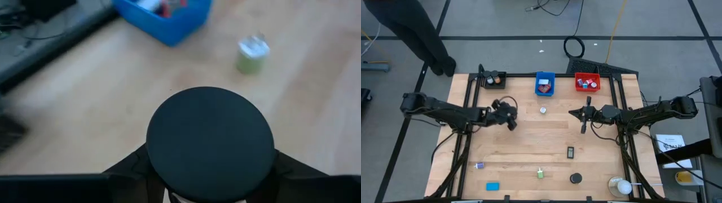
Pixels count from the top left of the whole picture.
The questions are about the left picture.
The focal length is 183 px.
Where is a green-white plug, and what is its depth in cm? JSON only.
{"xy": [253, 53], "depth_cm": 21.6}
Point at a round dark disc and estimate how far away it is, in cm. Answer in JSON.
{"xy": [210, 144], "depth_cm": 6.7}
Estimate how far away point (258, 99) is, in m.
0.222
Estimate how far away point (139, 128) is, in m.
0.214
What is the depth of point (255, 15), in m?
0.306
